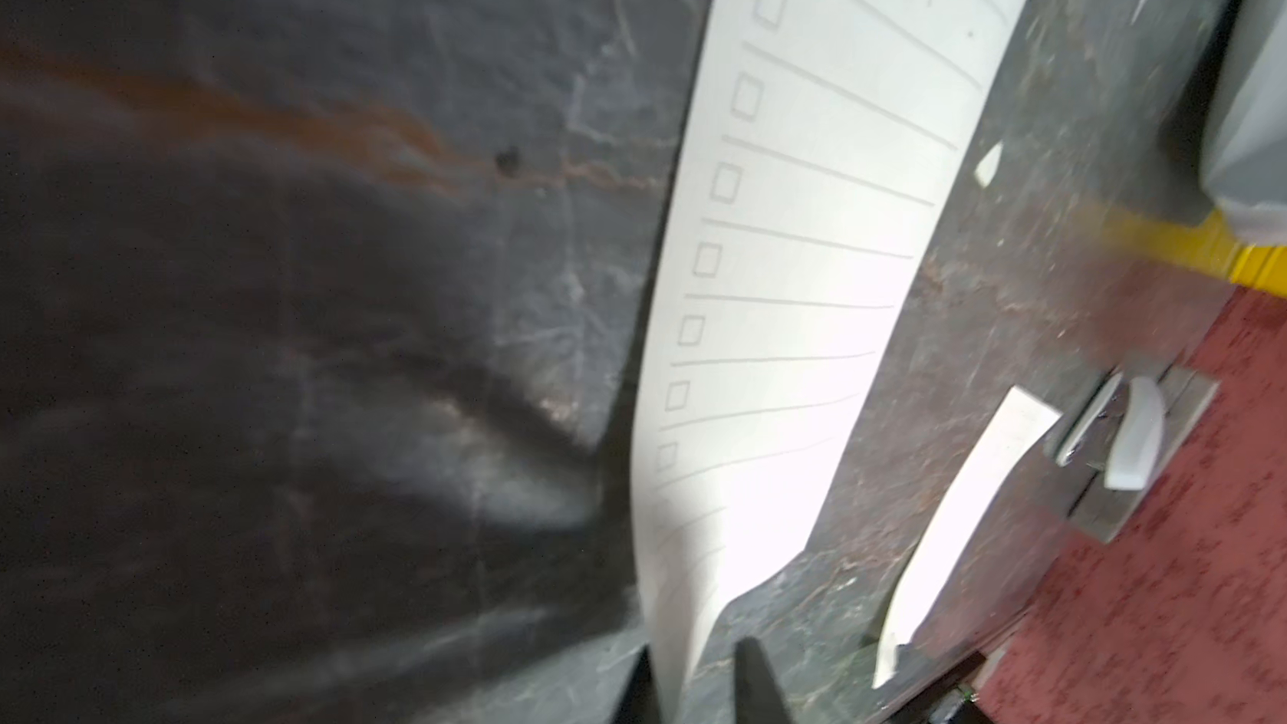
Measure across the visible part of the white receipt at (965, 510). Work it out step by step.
Actual size ≈ 12.3 cm
Edge pixels: (877, 647), (1037, 399)
Size in the image = √((1037 - 877)² + (647 - 399)²) = 295 px
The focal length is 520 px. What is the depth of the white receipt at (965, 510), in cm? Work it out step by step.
Depth = focal length · actual size / size in the image = 520 · 12.3 / 295 = 21.7 cm
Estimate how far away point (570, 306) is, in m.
0.065
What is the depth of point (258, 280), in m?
0.045
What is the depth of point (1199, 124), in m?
0.194
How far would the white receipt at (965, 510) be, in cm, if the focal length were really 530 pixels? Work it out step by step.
Depth = focal length · actual size / size in the image = 530 · 12.3 / 295 = 22.1 cm
